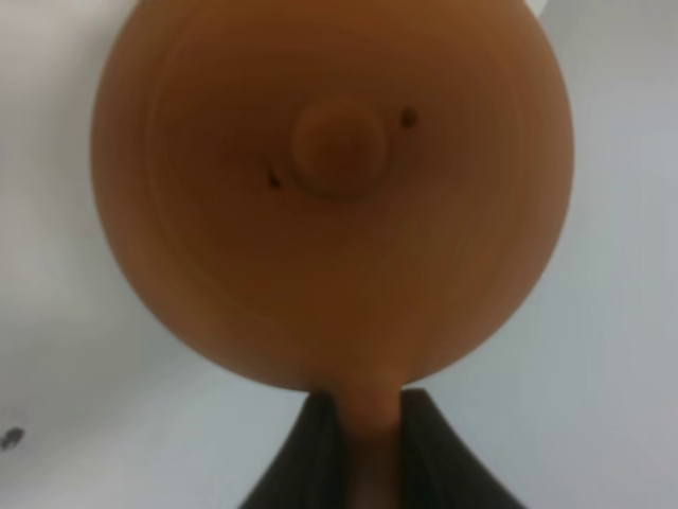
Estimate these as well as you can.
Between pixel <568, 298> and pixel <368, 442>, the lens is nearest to pixel <368, 442>.
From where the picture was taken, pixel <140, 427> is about 24.5 centimetres away.
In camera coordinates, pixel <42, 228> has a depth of 17.0 centimetres.
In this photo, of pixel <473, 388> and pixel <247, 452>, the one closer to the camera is pixel <247, 452>.
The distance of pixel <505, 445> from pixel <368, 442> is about 29.7 centimetres.
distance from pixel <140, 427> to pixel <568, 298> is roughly 24.9 centimetres
